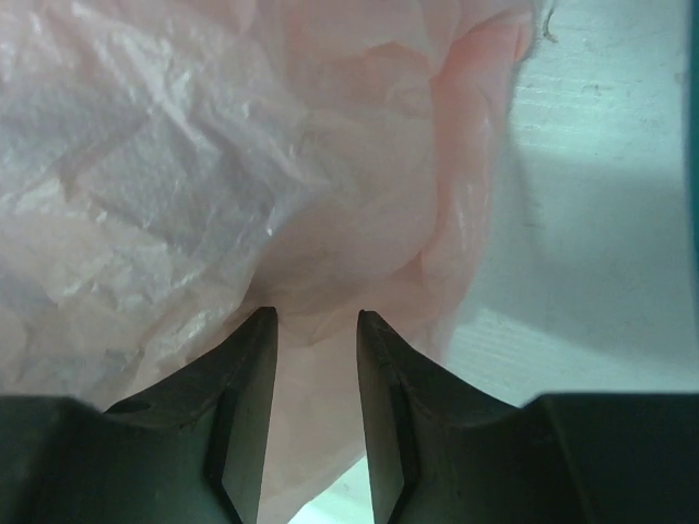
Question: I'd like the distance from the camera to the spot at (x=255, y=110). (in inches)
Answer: Looks like 5.3 inches.

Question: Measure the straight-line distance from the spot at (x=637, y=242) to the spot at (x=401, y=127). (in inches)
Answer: They're about 2.8 inches apart.

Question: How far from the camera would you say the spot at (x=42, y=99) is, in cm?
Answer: 14.0 centimeters or so.

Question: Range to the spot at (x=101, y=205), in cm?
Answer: I'd estimate 14.3 centimeters.

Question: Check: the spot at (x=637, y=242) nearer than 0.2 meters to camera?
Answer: Yep.

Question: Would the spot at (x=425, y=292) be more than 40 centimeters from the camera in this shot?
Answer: Nope.

